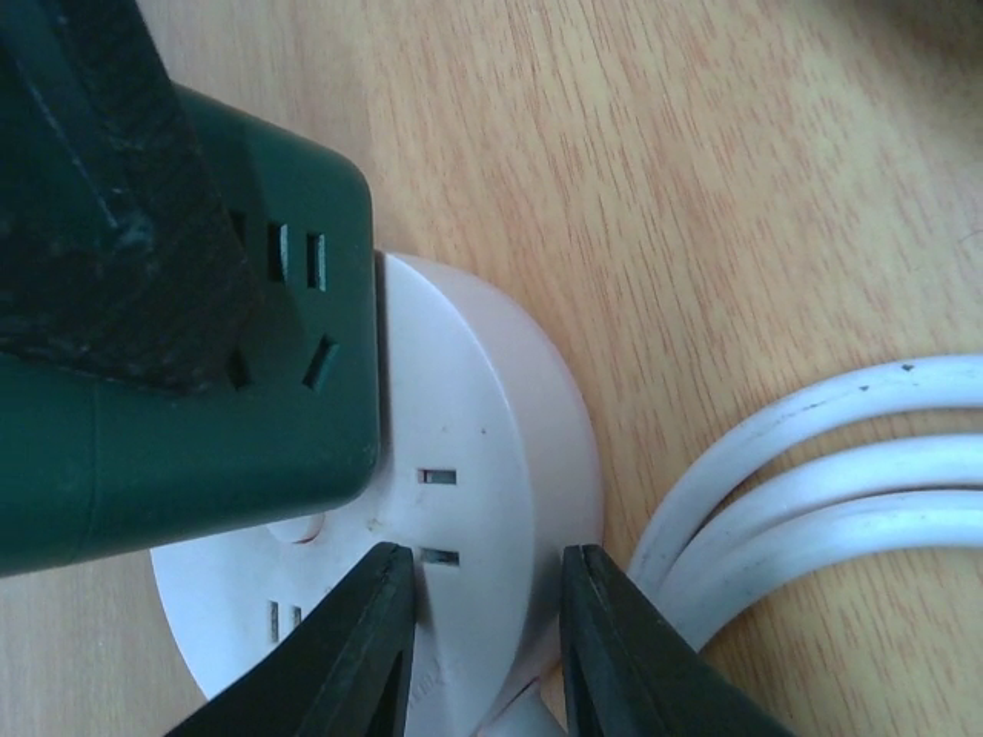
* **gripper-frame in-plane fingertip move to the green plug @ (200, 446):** 3 cm left and 3 cm up
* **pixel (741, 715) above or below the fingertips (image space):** below
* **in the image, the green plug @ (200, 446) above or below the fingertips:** above
